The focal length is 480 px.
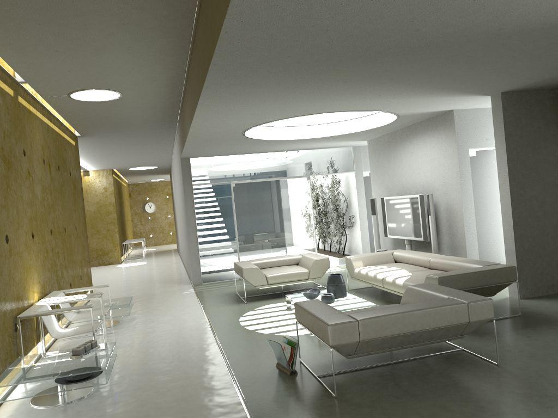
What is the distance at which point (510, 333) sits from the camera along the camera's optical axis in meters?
4.90

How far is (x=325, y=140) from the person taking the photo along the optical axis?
31.1ft

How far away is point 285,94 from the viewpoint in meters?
5.20

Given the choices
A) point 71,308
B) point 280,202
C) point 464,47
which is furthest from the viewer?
point 280,202

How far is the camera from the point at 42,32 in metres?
4.39

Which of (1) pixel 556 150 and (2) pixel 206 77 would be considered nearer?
(2) pixel 206 77

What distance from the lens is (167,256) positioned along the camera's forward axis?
1782 cm

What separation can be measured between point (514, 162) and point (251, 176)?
563cm

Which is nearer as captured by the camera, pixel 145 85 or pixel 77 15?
pixel 77 15

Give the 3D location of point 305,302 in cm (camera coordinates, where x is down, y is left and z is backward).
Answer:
(89, -26, -462)

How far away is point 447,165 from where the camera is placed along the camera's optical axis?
7565 millimetres

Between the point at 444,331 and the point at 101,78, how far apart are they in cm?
487

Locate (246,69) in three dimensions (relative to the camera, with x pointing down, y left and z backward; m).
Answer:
(-1.18, 0.28, -4.10)

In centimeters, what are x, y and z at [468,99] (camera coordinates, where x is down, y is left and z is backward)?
(-148, -256, -653)

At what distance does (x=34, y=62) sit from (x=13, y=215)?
1649mm

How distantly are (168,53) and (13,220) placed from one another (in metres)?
2.45

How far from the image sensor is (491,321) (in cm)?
538

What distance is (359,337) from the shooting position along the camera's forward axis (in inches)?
149

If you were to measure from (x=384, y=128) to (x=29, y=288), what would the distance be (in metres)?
6.11

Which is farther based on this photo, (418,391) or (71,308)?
(71,308)

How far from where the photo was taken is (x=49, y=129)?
24.3 ft

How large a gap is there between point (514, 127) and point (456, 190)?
139 centimetres

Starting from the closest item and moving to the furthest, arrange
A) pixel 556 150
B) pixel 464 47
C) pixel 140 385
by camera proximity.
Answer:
1. pixel 464 47
2. pixel 140 385
3. pixel 556 150
